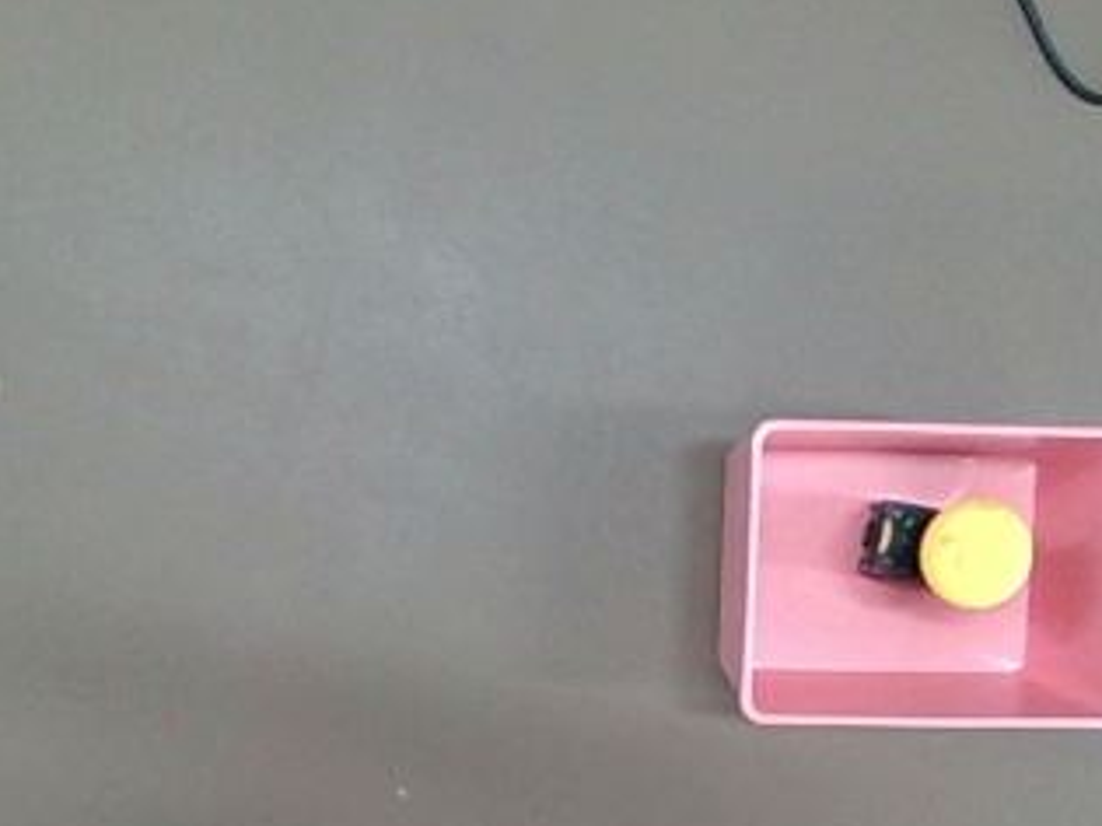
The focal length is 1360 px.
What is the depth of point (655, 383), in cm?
54.6
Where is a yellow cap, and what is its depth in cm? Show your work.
Position in the image: (974, 544)
Edge pixels: (921, 554), (1030, 554)
Apparent size = 1030 − 921 = 109 px
Physical size ≈ 3.7 cm
Depth = focal length × physical size / apparent size = 1360 × 3.7 / 109 = 46.2 cm
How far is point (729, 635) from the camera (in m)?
0.532
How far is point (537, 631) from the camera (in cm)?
55.5
